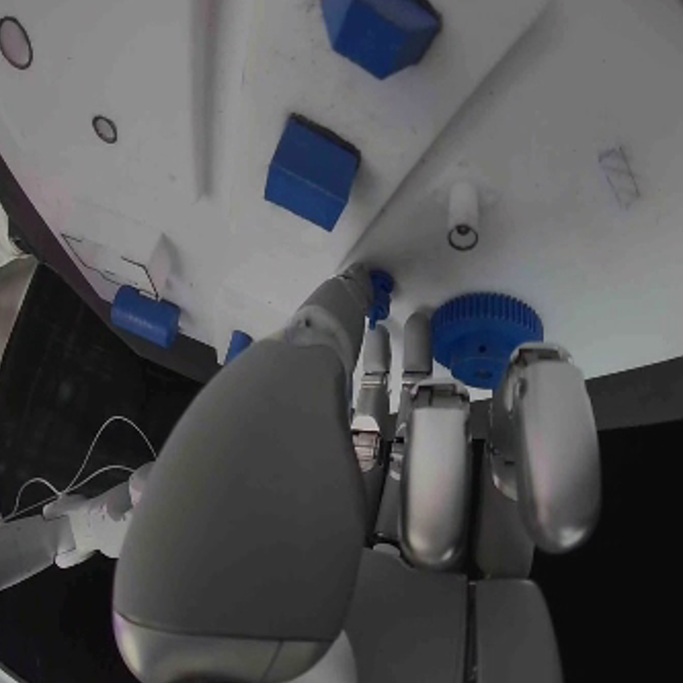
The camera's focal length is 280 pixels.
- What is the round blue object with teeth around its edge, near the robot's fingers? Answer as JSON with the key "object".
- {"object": "gear"}
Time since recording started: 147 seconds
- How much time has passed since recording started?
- 147 seconds have passed since recording started.
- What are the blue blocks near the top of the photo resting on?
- The blue blocks are resting on a white board.
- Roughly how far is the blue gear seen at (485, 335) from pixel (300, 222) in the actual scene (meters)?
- My estimate is 0.087 meters.
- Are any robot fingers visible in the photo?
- Yes, several grey robot fingers are visible.
